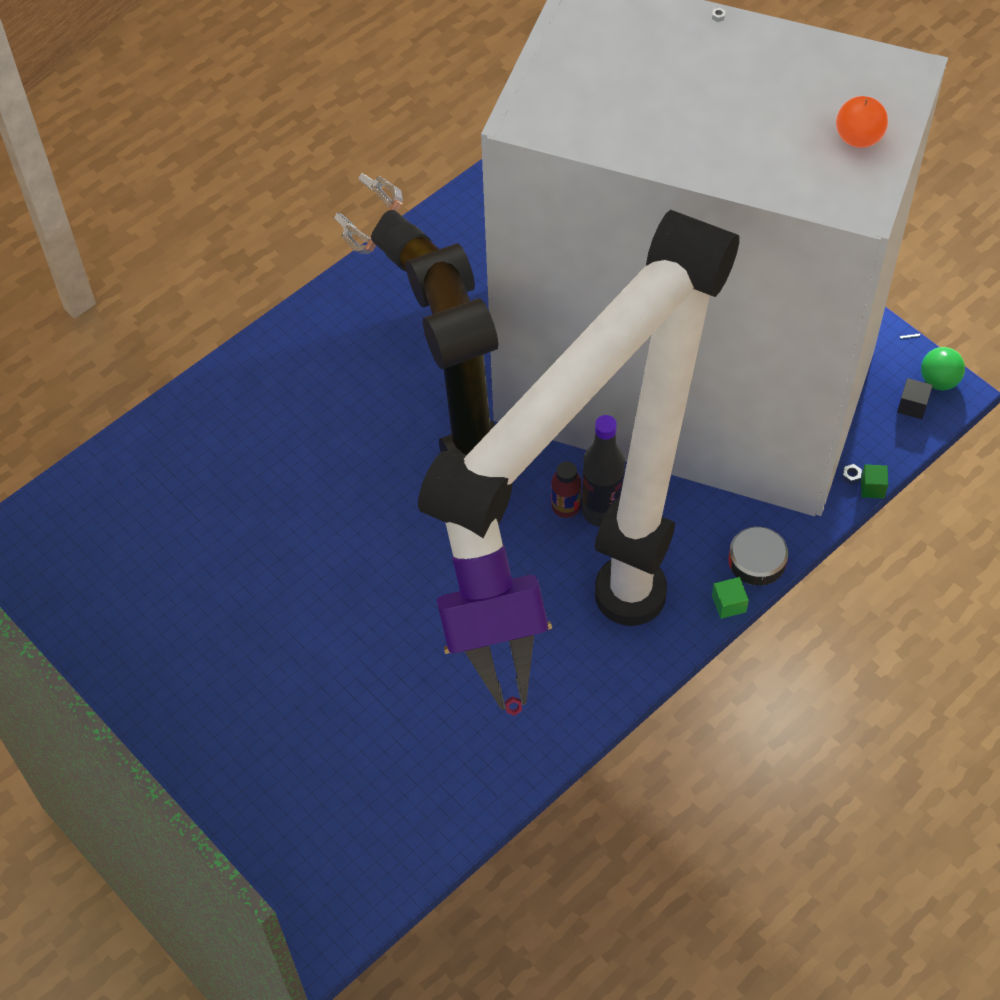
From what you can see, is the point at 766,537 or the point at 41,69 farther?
the point at 41,69

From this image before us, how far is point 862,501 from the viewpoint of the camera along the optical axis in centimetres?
278.5

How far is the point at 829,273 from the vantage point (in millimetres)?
2310

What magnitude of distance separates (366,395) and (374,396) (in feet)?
0.042

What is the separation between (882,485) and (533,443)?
2.571 ft

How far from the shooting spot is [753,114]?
2.338 m

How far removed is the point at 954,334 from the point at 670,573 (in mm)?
1629

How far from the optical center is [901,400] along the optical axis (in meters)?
2.839

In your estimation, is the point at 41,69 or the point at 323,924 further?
the point at 41,69

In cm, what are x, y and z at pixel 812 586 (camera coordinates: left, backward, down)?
(-63.5, -376.6, 17.6)

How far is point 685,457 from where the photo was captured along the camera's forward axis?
276.5 cm

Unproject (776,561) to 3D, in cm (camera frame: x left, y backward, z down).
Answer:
(-40.2, -269.4, 8.9)

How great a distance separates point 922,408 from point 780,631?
3.179ft

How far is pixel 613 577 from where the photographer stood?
2638 mm

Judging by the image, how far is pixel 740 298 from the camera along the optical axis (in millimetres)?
2412

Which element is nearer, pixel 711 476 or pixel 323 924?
pixel 323 924

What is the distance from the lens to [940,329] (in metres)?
4.100
